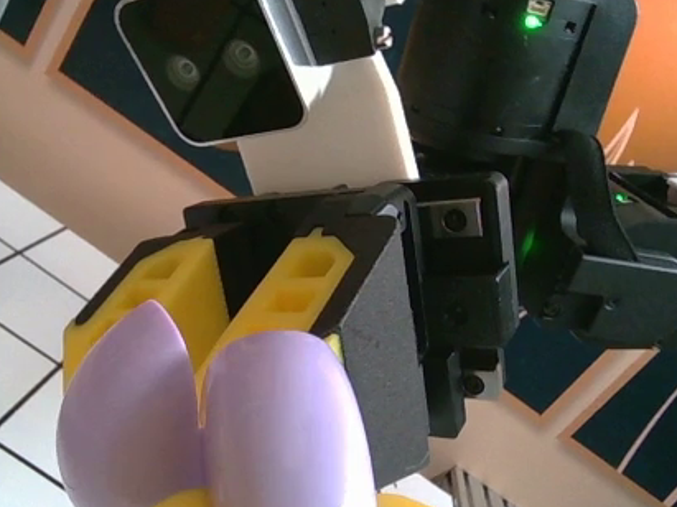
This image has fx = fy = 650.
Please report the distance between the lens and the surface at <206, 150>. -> Estimated at 69.6 centimeters.
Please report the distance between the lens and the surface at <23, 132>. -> Estimated at 70.1 centimeters.
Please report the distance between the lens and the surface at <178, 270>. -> Estimated at 15.4 centimeters.
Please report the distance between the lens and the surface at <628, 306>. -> Estimated at 24.1 centimeters.
